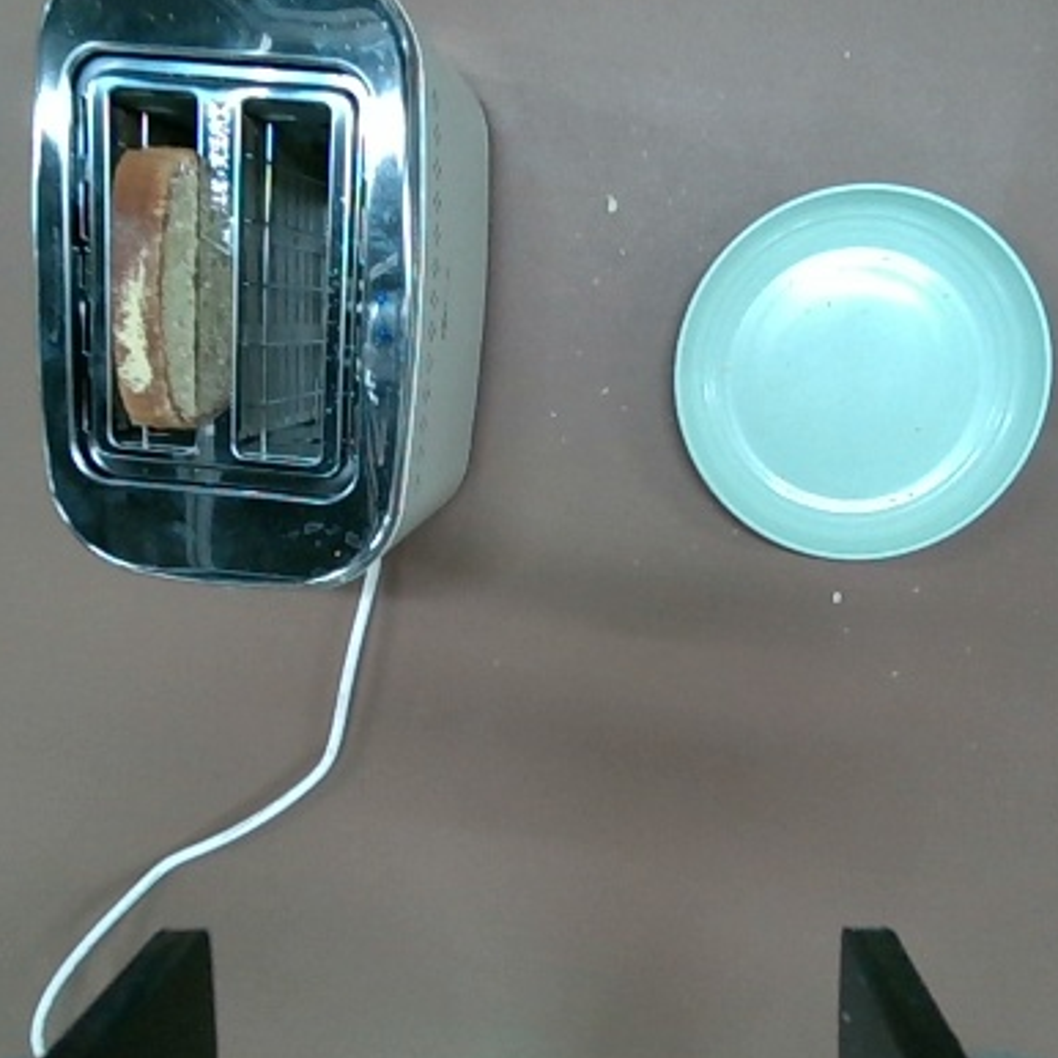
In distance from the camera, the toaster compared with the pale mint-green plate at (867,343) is closer.
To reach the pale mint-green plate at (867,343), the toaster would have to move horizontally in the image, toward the right.
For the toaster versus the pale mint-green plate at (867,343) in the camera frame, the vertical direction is up.
